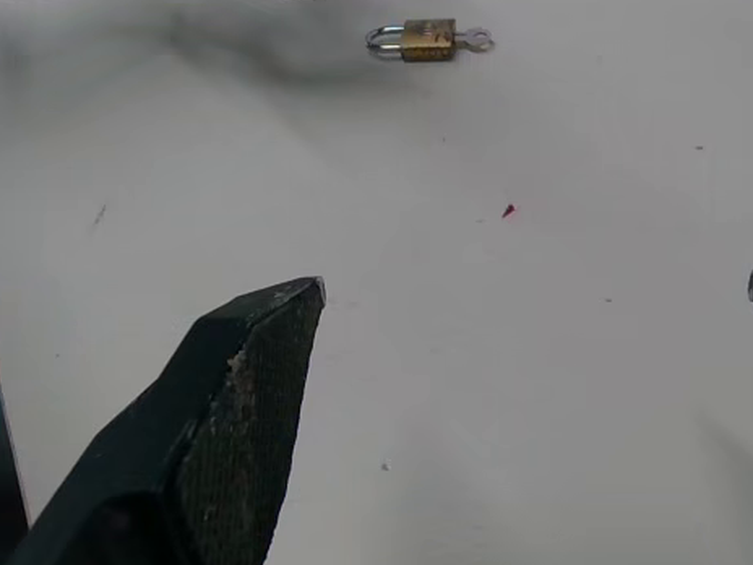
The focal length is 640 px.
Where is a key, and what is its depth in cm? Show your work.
Position in the image: (419, 41)
Edge pixels: (367, 41), (492, 41)
Span in pixels = 492 − 367 = 125 px
Physical span ≈ 5.8 cm
Depth = focal length × physical span / span in pixels = 640 × 5.8 / 125 = 29.7 cm
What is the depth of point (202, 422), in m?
0.062
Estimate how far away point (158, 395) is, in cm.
6.5
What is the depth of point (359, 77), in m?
0.281
